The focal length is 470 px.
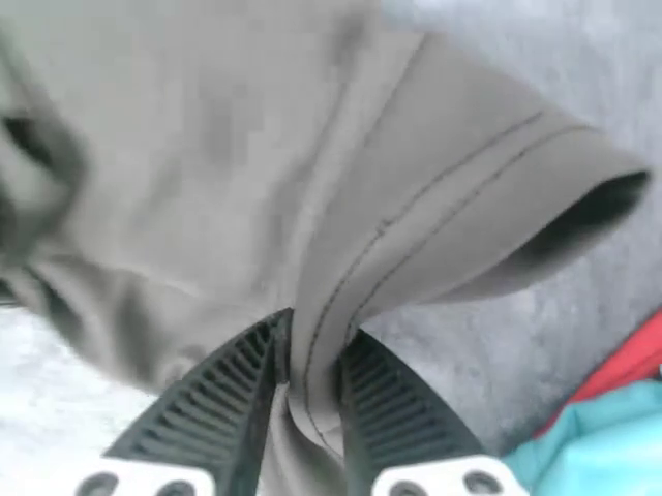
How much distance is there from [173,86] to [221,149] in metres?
0.025

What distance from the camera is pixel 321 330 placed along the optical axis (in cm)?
12.4

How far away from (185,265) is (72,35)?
8.5 cm

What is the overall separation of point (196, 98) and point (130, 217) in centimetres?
4.7

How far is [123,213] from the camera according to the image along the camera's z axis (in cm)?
16.3

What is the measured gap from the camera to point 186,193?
16.3 cm

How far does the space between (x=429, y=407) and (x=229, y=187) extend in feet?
0.343

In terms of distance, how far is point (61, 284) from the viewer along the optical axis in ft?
0.540

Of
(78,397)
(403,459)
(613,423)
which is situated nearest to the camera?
(403,459)

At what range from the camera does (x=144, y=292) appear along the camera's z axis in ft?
0.568

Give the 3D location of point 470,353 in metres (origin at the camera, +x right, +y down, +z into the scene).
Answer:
(0.055, 0.045, 0.198)

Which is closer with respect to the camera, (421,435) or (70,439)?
(421,435)

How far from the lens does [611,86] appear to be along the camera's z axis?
0.537 feet

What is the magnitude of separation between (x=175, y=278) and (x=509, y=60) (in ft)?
0.462

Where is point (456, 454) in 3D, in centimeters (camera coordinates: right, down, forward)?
(2.0, 3.6, 8.2)

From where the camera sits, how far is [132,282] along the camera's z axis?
17.2cm

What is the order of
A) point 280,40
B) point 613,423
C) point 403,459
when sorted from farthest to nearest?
point 613,423, point 280,40, point 403,459

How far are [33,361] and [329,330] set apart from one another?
14.6 cm

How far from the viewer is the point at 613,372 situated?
0.632ft

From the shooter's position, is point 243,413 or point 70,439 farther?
point 70,439

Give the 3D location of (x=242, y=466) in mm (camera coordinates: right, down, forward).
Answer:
(-18, 39, 84)

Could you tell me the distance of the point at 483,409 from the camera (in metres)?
0.207

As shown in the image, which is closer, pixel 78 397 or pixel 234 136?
pixel 234 136
